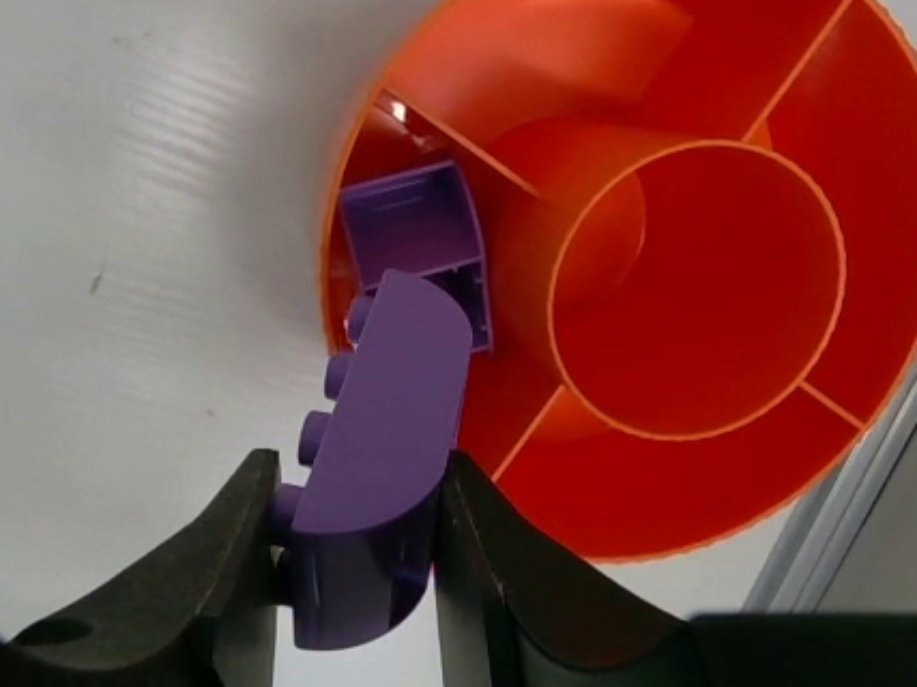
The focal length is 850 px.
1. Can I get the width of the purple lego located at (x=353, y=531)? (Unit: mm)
Roughly 23 millimetres.
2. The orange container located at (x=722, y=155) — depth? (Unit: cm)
It's roughly 17.2 centimetres from the lens.
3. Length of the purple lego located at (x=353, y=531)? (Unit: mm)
My estimate is 66 millimetres.
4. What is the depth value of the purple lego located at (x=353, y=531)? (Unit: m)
About 0.117 metres from the camera.
